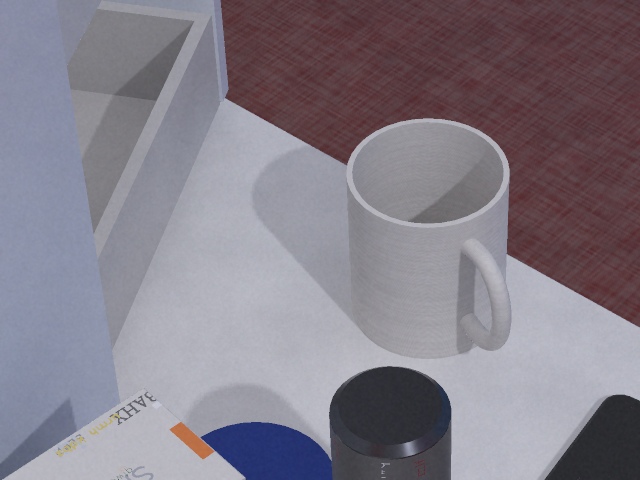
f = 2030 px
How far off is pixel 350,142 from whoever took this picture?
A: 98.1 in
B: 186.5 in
A
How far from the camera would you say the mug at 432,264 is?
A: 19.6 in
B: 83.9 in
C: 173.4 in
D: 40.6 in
D
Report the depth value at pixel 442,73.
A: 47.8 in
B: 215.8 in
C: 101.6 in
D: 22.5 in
C
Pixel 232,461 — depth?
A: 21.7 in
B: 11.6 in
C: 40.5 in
C
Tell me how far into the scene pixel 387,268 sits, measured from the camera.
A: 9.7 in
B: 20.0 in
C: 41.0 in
C
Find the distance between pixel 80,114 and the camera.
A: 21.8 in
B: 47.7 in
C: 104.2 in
B
